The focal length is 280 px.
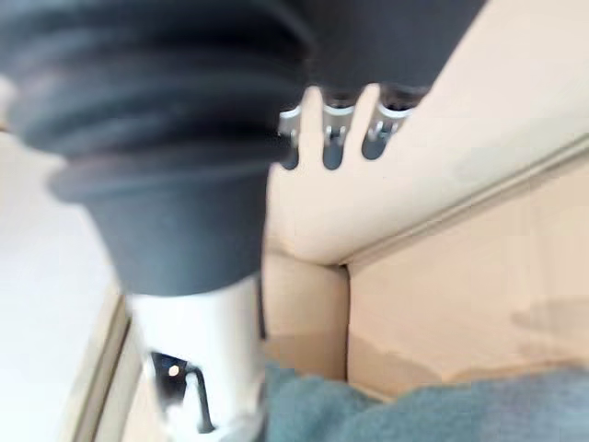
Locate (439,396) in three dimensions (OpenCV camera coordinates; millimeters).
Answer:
(60, 65, 110)

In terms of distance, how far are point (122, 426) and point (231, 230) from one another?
501 mm

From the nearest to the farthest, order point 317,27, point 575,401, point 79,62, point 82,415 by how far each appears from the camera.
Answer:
point 79,62 < point 317,27 < point 575,401 < point 82,415

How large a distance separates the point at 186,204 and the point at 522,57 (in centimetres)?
23.7

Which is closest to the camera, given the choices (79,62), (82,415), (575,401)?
(79,62)

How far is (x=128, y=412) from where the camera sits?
1.362 ft

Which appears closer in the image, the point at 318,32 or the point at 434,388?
the point at 318,32

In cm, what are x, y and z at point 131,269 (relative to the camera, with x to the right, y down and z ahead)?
(-3.8, 0.9, 6.8)

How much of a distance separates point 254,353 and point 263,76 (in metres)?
0.072

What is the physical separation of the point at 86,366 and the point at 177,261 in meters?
0.547

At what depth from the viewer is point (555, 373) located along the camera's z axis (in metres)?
0.098

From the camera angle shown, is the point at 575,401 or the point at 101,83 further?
the point at 575,401

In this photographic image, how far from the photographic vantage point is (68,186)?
0.060 m

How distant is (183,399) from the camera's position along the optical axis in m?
0.077

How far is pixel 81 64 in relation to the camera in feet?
0.165

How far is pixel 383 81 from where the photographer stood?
95 millimetres

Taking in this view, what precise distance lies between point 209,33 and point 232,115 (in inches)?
0.59

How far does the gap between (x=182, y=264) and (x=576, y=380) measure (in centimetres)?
14.8

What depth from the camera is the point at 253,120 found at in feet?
0.212

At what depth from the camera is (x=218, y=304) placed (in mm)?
69

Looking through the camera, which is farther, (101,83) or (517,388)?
(517,388)

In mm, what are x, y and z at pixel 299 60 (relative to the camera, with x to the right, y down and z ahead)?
(3, -42, 67)

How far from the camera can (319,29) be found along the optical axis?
7.4 centimetres
